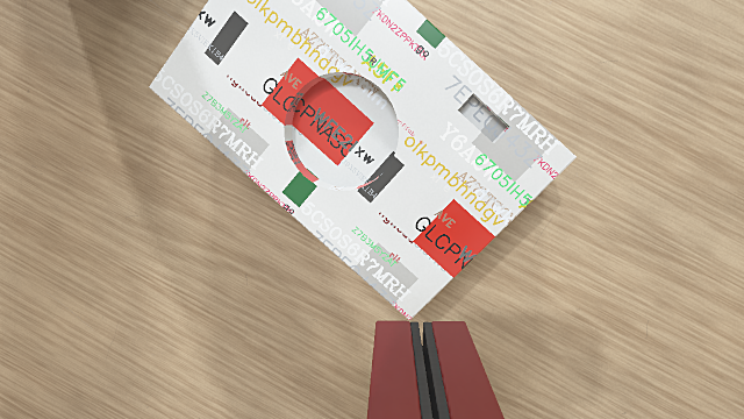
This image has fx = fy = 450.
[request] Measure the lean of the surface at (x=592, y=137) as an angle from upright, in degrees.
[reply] 90
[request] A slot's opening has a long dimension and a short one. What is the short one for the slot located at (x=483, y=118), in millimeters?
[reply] 7
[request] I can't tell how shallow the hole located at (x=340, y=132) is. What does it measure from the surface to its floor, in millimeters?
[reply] 8
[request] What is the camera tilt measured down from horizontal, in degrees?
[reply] 76
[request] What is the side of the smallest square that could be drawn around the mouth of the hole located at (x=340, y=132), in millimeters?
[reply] 39
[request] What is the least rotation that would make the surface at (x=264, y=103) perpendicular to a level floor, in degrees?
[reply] 90
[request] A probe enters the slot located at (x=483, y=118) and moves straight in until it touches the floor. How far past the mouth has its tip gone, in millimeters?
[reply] 5
